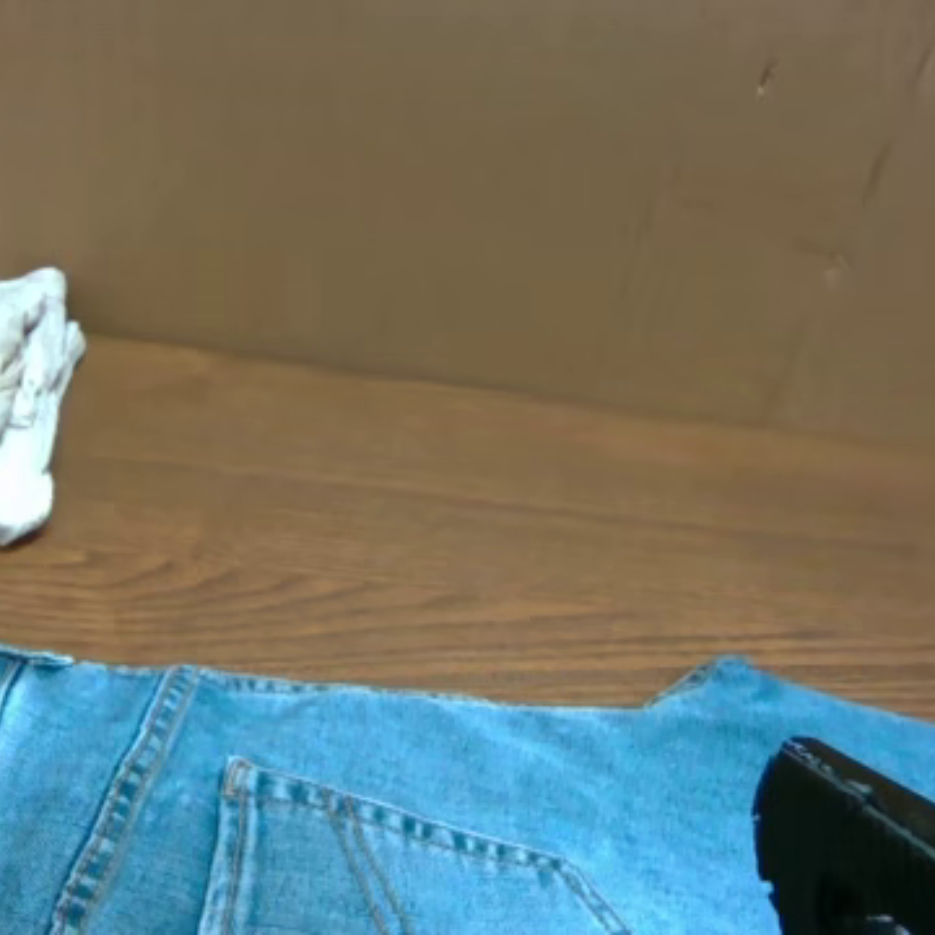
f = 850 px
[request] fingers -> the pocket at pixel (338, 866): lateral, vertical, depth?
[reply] 9 millimetres left, 161 millimetres down and 116 millimetres forward.
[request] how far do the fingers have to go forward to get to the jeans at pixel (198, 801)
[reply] 134 millimetres.
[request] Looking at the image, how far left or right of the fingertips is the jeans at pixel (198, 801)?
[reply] 57 millimetres left.
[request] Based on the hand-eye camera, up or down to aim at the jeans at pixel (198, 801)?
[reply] Down.
